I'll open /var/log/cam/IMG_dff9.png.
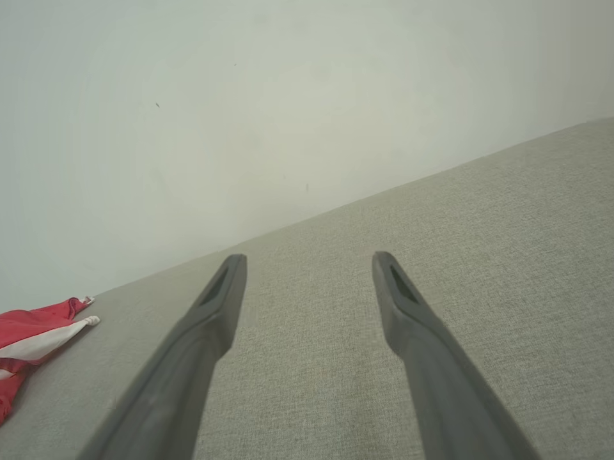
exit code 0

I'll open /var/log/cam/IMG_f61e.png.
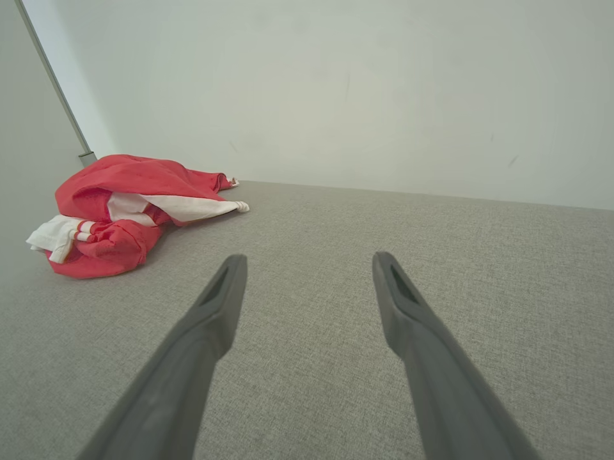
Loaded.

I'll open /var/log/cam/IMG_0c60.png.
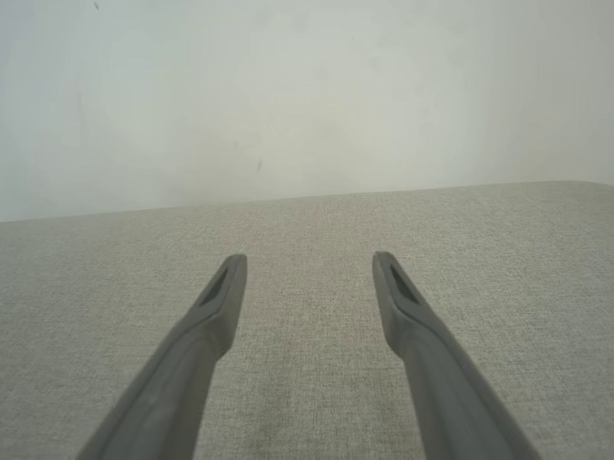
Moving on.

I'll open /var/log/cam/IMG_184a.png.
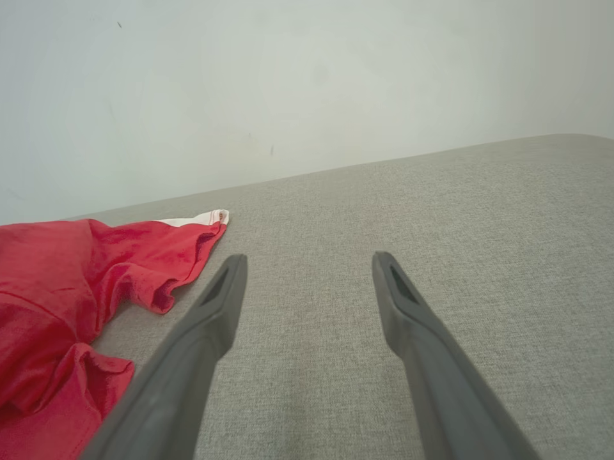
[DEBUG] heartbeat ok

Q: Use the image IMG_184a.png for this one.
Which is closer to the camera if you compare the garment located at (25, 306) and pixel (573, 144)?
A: Going with the garment located at (25, 306).
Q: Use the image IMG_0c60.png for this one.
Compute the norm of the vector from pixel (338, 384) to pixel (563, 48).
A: About 56.6 cm, straight-line.
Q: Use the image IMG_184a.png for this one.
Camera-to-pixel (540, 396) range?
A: Approximately 13.7 cm.
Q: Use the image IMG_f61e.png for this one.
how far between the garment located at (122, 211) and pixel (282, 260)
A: Roughly 20.6 cm.
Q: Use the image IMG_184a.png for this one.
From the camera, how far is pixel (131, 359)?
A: About 20.8 cm from the camera.
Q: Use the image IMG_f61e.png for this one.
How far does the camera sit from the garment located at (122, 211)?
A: Somewhere near 37.2 cm.
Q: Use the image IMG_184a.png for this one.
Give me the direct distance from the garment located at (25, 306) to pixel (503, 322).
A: Roughly 27.8 cm.
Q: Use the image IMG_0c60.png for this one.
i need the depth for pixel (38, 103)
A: It's about 53.3 cm away.
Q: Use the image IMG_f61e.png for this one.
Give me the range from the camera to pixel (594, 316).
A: It's about 17.9 cm away.
